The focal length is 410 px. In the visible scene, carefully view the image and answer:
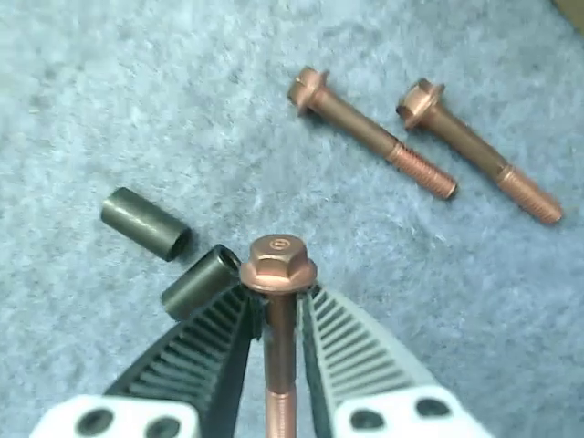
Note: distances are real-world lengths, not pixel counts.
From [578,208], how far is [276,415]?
0.14m

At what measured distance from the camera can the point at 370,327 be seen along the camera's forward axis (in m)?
0.10

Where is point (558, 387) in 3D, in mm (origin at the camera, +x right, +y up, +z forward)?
(110, -70, 170)

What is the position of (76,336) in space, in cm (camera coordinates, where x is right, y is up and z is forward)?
(-10.5, -5.7, 20.0)

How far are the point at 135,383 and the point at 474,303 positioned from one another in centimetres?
13.9

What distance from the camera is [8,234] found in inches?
7.79

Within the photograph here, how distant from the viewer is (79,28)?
0.18 meters

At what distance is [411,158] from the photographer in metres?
0.16

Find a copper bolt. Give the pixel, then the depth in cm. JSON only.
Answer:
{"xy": [278, 275], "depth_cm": 10.3}

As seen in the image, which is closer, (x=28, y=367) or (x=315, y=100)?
(x=315, y=100)

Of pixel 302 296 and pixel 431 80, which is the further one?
pixel 431 80

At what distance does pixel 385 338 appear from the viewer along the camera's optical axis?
0.09 m

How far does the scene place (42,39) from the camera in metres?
0.18

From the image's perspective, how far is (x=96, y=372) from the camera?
0.658ft

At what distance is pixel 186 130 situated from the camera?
178mm

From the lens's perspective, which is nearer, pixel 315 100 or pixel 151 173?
pixel 315 100

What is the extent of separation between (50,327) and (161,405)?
16.2cm

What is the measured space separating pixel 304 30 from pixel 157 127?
7.4 cm
